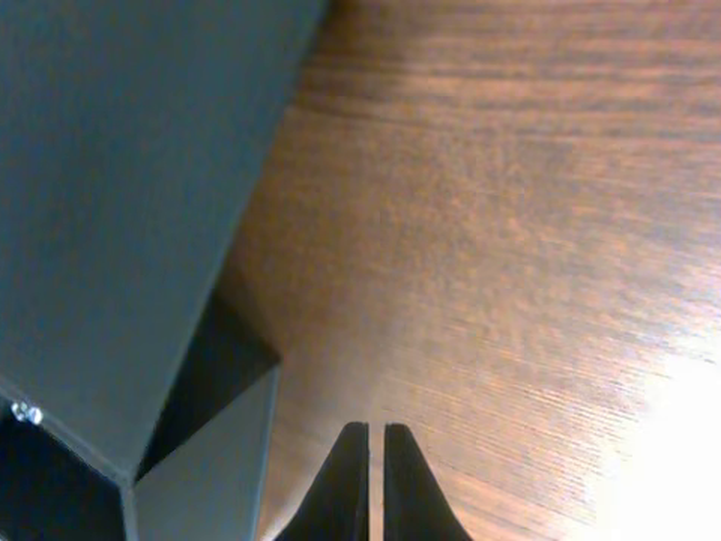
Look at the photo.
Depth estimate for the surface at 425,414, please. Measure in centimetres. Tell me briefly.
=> The range from the camera to the surface at 425,414 is 19.6 cm.
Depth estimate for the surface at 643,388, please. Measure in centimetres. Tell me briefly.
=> The range from the camera to the surface at 643,388 is 14.7 cm.
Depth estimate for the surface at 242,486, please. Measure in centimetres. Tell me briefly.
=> The range from the camera to the surface at 242,486 is 25.2 cm.
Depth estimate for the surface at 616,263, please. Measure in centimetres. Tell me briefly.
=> The range from the camera to the surface at 616,263 is 13.7 cm.
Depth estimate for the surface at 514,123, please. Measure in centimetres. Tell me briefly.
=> The range from the camera to the surface at 514,123 is 13.6 cm.
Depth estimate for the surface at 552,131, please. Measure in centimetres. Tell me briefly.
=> The range from the camera to the surface at 552,131 is 13.2 cm.
